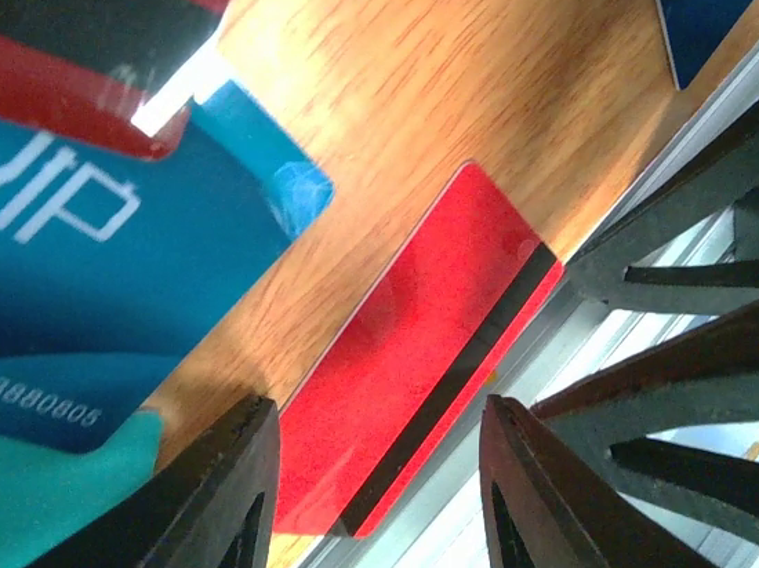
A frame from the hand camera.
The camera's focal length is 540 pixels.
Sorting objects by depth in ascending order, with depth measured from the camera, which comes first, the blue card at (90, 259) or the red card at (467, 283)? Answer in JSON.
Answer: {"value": "the blue card"}
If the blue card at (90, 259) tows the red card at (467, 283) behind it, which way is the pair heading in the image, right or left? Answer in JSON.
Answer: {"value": "left"}
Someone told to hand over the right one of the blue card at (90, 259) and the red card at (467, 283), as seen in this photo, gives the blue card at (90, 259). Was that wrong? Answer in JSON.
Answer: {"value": "yes"}
